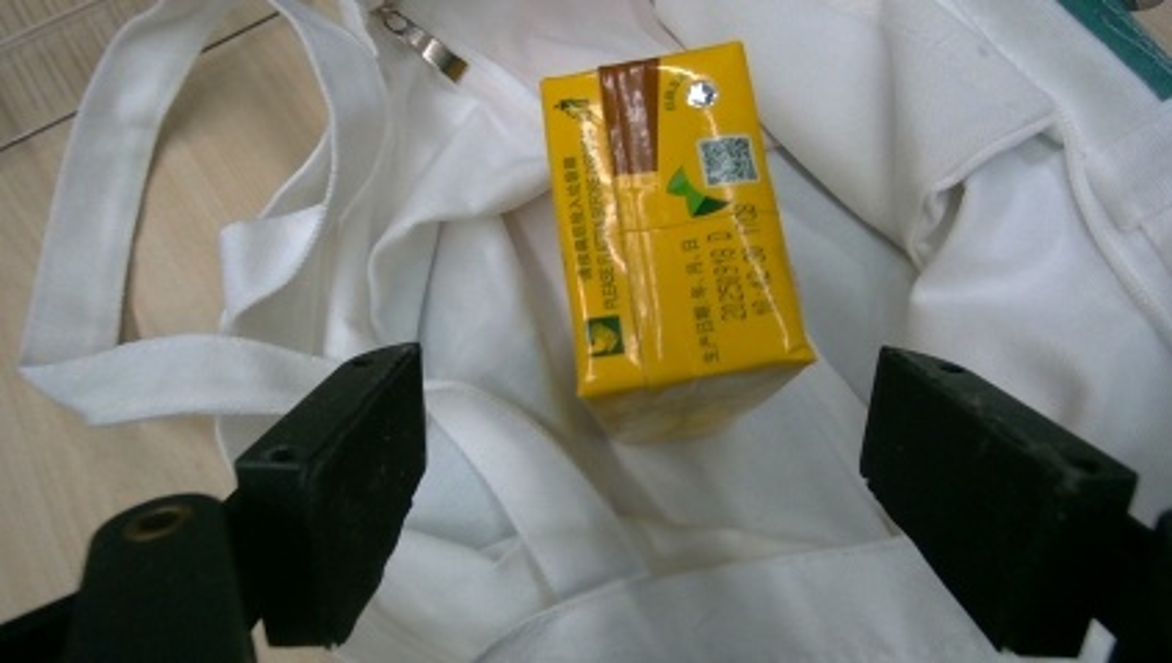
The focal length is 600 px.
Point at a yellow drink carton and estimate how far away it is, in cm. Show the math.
Location: (684, 230)
Opposite edges: (566, 267), (778, 226)
Size in the image = √((778 − 566)² + (267 − 226)²) = 216 px
Real size ≈ 3.8 cm
Distance from the camera = focal length × real size ÷ size in the image = 600 × 3.8 ÷ 216 = 10.6 cm
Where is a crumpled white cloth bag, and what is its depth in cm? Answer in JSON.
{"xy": [966, 167], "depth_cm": 16.7}
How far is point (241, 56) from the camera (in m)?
0.245
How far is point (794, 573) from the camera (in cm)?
13.9
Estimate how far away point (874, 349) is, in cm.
21.1
